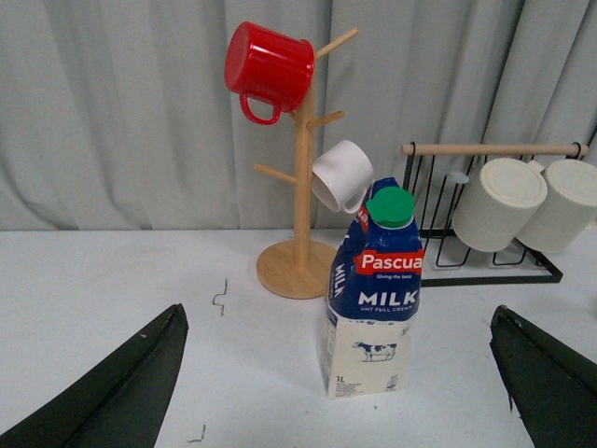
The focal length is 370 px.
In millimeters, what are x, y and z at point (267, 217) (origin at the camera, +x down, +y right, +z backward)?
(-21, -51, -610)

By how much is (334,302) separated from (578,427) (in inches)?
9.38

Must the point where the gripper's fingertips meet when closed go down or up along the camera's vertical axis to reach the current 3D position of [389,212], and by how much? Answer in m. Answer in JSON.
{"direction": "up", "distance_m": 0.034}

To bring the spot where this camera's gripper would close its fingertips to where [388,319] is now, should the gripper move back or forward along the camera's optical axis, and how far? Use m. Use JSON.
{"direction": "forward", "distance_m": 0.197}

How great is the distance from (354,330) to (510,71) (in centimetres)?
40.9

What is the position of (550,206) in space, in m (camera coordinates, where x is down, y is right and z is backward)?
(-0.027, 0.299, -0.438)

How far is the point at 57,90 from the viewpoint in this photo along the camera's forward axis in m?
0.464

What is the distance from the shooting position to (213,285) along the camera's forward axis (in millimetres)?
508

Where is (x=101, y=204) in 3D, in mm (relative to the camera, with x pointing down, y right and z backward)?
(-39, -308, -578)

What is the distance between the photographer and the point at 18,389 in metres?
0.369

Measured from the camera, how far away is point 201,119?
49.7 centimetres

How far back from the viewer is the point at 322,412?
0.350 meters

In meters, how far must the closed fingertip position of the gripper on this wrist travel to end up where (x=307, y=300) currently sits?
0.388

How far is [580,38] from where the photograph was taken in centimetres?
46.0

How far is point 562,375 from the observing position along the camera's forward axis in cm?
7.6

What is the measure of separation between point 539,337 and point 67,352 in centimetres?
46.4

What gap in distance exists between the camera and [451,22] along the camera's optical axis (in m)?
0.451

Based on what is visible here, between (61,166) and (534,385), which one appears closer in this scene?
(534,385)

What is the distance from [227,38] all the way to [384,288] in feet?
1.144

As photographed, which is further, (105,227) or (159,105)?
(105,227)

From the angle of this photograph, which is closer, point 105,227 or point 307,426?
point 307,426

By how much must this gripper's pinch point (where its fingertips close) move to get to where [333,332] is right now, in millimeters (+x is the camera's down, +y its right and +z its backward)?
(67, 21, -220)

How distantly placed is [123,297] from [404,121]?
0.449 m

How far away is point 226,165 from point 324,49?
0.725 feet

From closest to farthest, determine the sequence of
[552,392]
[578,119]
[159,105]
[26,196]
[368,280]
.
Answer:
[552,392] → [368,280] → [159,105] → [578,119] → [26,196]

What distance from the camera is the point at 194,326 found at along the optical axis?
1.456 ft

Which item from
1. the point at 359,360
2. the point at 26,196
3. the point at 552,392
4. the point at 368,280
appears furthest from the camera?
the point at 26,196
